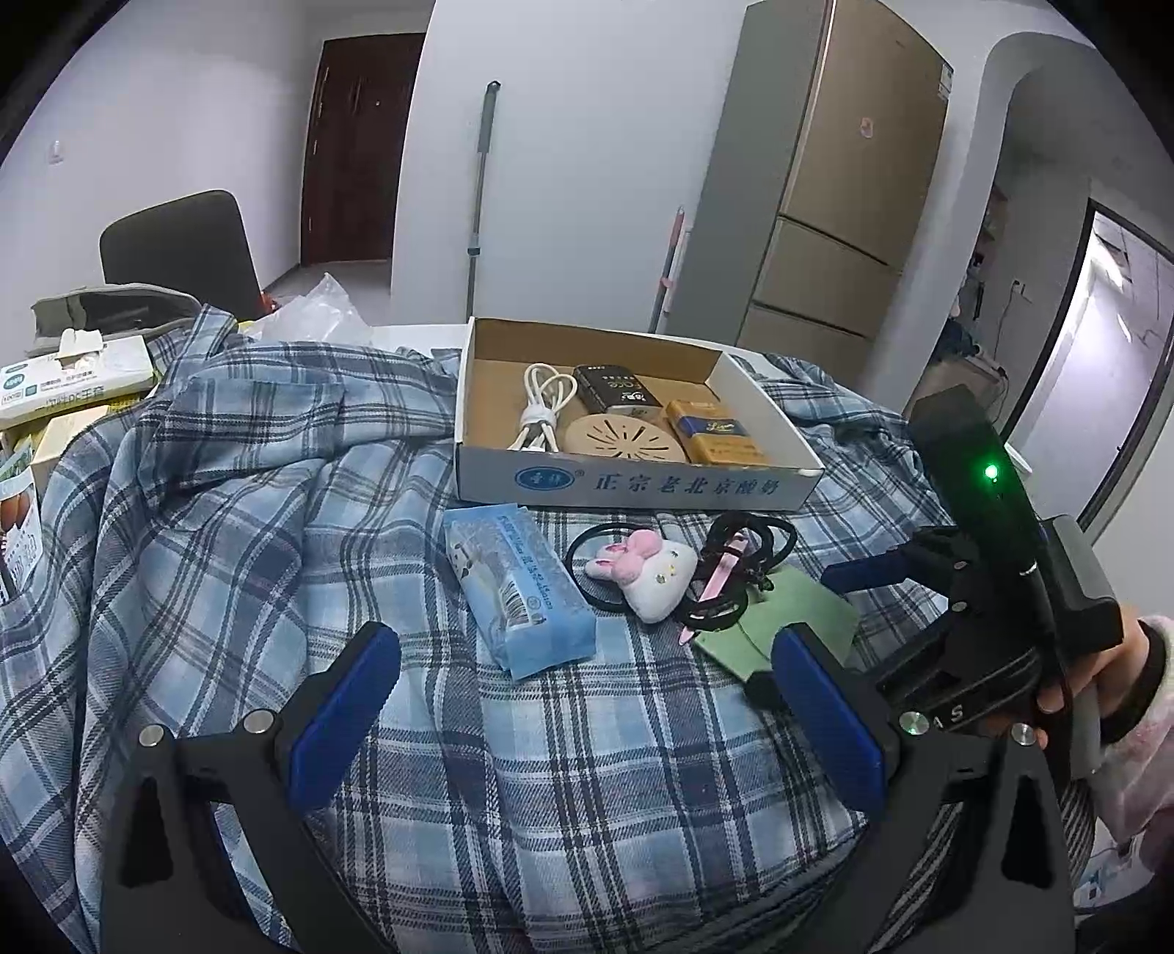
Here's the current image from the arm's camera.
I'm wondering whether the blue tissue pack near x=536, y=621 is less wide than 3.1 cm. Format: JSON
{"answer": false}
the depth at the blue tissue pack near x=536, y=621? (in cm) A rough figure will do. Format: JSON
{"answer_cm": 17}
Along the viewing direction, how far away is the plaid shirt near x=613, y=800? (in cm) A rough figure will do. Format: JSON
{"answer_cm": 14}
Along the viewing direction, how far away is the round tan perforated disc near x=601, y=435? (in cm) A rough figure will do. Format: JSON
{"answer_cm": 29}
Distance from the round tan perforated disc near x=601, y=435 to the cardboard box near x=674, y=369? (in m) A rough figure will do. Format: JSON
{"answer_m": 0.16}
